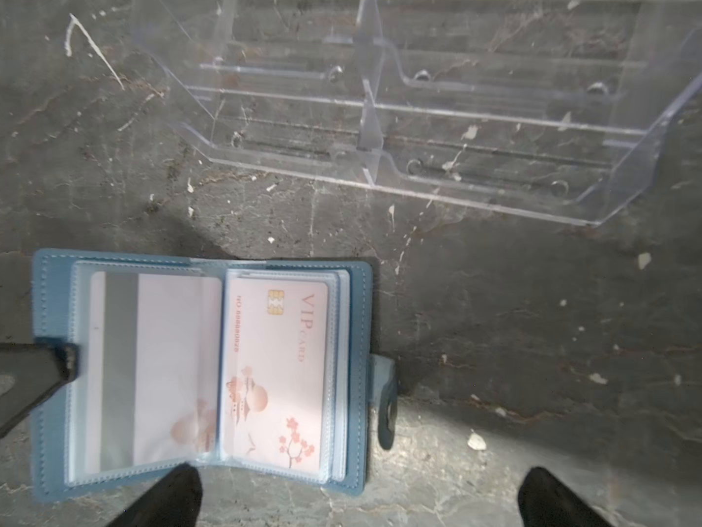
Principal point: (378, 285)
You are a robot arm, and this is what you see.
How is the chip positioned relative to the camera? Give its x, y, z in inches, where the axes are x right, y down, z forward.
(-1.7, 0.2, 6.5)
